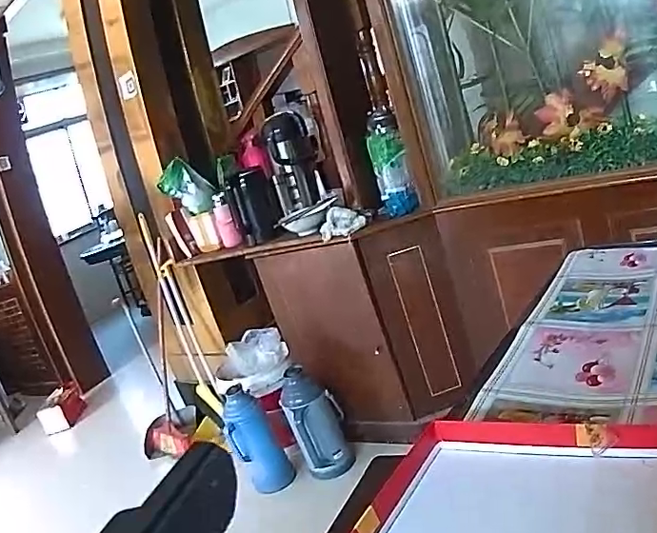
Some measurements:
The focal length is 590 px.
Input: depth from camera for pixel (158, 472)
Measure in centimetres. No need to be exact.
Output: The camera is 225 centimetres from pixel (158, 472).
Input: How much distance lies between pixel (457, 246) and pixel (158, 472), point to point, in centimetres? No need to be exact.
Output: Somewhere around 153 centimetres.
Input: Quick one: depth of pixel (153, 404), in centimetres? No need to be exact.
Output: It's 296 centimetres away.
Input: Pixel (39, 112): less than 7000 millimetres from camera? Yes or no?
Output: Yes.
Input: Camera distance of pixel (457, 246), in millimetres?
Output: I'd estimate 1675 millimetres.
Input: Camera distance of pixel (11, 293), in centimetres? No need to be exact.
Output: 359 centimetres from the camera.
